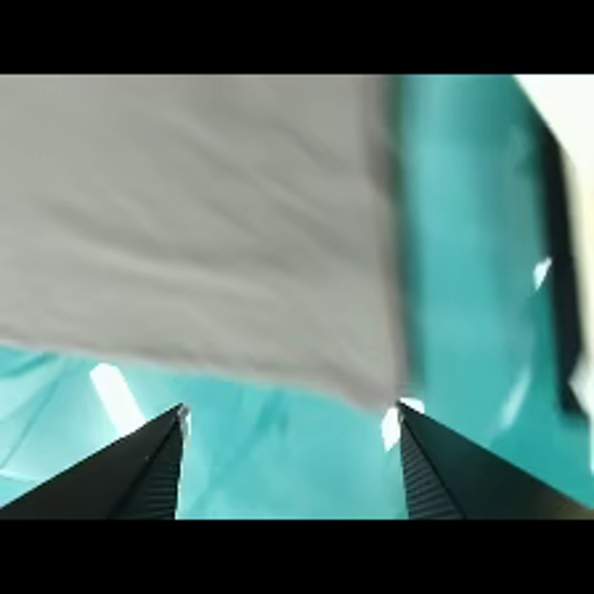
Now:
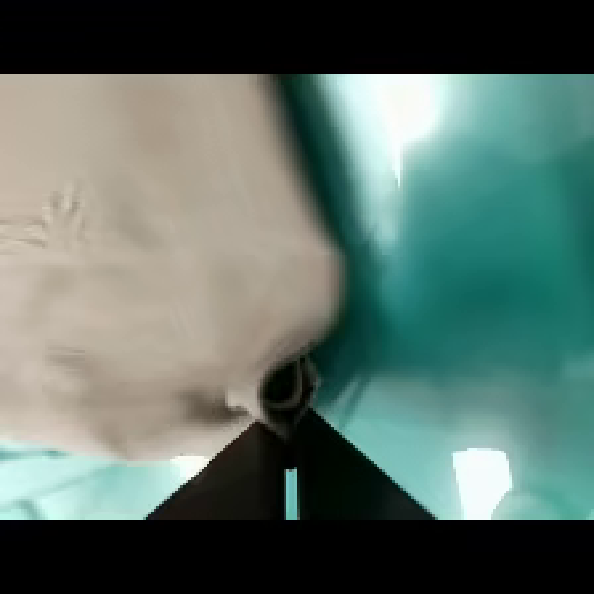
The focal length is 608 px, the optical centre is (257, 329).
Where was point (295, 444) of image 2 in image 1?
on the gripper
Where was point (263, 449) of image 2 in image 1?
on the gripper
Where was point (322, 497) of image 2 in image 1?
on the gripper
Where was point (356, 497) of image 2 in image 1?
on the gripper
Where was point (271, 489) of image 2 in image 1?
on the gripper
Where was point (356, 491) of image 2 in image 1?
on the gripper
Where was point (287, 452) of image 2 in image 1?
on the gripper
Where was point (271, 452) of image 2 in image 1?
on the gripper
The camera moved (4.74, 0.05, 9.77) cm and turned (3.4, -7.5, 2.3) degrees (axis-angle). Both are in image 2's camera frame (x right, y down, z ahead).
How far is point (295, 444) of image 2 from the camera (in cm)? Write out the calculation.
Same point in image 1: it moves with the camera, so can't triangulate
Depth by eye: about 13.9 cm
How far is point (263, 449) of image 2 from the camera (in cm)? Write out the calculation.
Same point in image 1: it moves with the camera, so can't triangulate
Depth by eye: about 13.3 cm
